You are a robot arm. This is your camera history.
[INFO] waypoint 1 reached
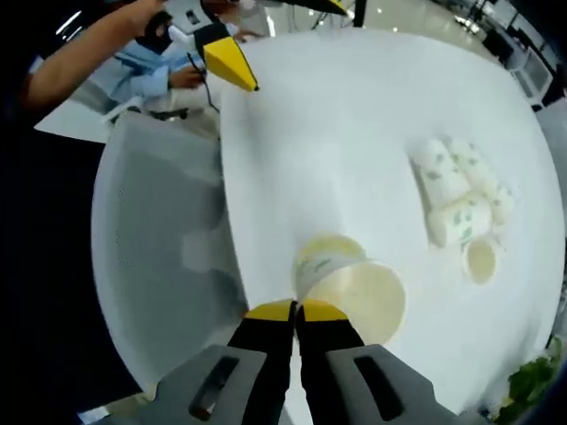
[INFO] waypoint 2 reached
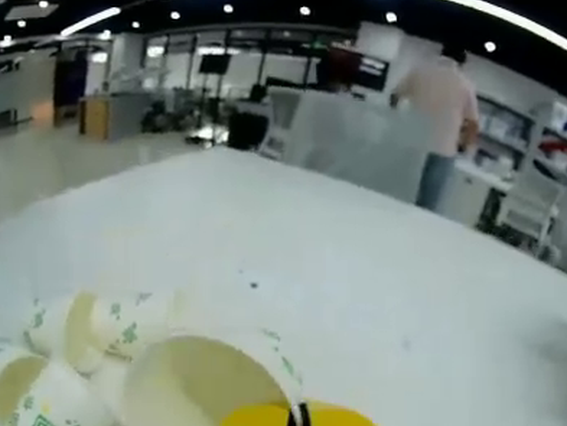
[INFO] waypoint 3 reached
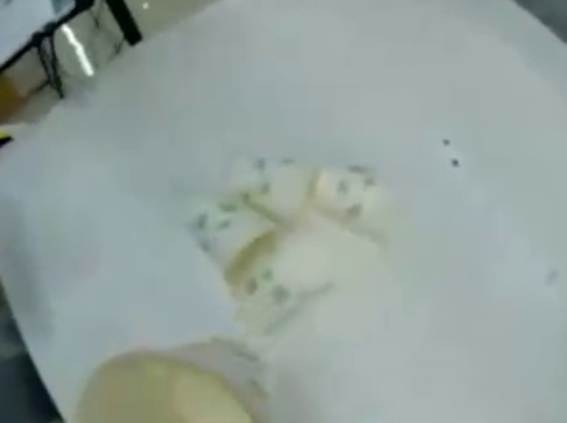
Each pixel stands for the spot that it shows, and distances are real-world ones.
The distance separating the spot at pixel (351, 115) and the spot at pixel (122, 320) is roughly 0.383 m.
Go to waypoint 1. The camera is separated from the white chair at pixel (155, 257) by 0.209 m.
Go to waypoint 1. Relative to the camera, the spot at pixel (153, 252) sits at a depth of 0.207 m.
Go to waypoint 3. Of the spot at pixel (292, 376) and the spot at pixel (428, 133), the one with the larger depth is the spot at pixel (428, 133).
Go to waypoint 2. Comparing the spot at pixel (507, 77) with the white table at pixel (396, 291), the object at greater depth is the spot at pixel (507, 77).
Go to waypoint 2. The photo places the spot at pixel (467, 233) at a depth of 0.736 m.
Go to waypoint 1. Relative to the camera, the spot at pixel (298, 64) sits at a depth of 0.293 m.
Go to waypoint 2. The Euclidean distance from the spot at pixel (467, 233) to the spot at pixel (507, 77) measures 4.629 m.
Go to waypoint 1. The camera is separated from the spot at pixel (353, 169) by 0.252 m.
